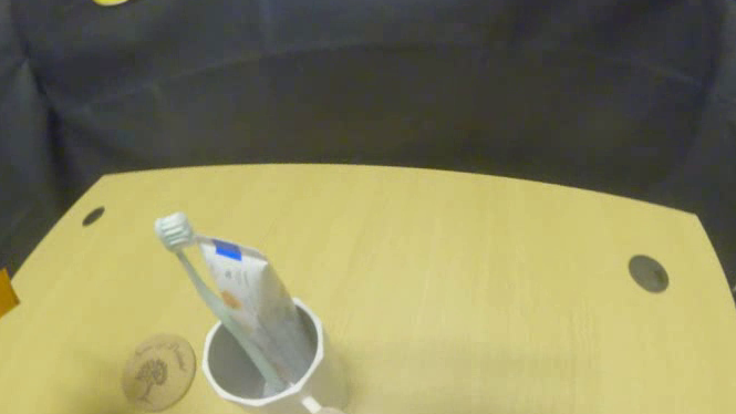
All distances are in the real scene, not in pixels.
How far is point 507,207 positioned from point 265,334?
1.158 ft

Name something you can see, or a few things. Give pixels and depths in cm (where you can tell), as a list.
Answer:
- round wooden coaster (158, 371): 27.7 cm
- toothbrush (175, 234): 17.1 cm
- wooden desktop (503, 345): 27.2 cm
- white cup (266, 375)
- toothpaste tube (254, 298): 17.6 cm

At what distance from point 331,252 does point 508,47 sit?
15.48 inches

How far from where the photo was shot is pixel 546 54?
409mm

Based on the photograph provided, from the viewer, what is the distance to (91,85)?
0.619m

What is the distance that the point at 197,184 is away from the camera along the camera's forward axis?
0.602 metres

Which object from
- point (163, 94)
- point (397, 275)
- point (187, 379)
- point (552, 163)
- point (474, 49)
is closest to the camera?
point (187, 379)

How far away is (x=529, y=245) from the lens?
373 millimetres

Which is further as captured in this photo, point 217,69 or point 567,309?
point 217,69

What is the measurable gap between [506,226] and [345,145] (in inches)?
11.69

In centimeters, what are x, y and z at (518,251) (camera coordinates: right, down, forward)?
(16.7, 4.9, 36.7)

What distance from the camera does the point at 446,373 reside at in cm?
25.7

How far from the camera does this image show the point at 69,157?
2.357 feet

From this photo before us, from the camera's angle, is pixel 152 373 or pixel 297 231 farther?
pixel 297 231

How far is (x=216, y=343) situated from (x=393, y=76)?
447mm

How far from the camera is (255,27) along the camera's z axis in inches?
19.09

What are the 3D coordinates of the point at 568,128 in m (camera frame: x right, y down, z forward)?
(0.297, -0.151, 0.469)

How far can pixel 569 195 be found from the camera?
44.5 cm
